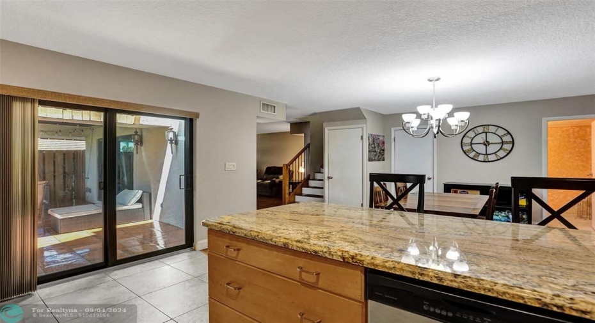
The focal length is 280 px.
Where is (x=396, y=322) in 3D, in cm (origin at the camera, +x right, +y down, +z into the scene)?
(34, 56, 96)

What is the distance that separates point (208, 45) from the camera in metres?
2.56

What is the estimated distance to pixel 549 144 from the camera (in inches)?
260

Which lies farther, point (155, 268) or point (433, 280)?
point (155, 268)

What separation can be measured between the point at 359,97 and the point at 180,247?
360 cm

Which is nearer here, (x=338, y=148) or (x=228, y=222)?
(x=228, y=222)

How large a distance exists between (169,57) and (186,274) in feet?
7.65

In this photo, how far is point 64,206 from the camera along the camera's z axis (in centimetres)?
296

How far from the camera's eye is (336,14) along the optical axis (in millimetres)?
2047

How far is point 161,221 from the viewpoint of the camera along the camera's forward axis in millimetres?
3734

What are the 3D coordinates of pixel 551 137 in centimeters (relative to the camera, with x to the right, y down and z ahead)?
(600, -56, 657)

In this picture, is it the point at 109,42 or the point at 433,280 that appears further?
the point at 109,42

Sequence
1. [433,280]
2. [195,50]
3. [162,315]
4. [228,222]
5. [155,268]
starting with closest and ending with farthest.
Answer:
[433,280] → [228,222] → [162,315] → [195,50] → [155,268]

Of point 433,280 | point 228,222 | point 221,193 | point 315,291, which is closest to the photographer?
point 433,280

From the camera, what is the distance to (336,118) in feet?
19.8

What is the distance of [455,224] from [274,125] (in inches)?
277

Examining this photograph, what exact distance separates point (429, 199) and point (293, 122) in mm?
5364

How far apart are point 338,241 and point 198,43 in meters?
2.24

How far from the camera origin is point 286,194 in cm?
660

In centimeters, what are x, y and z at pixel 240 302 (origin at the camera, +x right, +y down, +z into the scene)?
(-29, 72, 143)

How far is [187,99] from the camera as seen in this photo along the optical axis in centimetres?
374

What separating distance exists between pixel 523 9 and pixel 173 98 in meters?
3.60

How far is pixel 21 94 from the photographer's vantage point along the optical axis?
2.50 m
